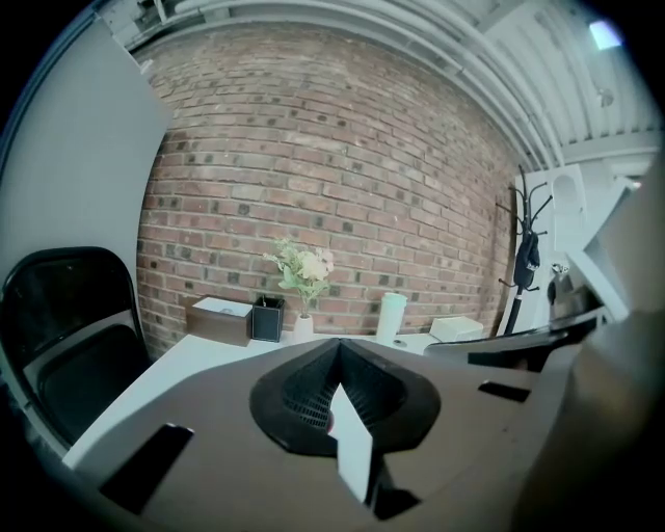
Query: Compared with point <381, 133>, is point <473, 258> farther from the camera? True or false?
Result: true
Query: How far off is point <391, 174> from whoever took this picture?
Result: Approximately 55.9 centimetres.
Query: Point to the flowers. Don't guess: give can't see it if it isn't shown.
Result: <302, 267>
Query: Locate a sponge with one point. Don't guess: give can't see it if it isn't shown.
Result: can't see it
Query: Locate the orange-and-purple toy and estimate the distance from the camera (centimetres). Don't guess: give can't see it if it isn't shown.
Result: can't see it
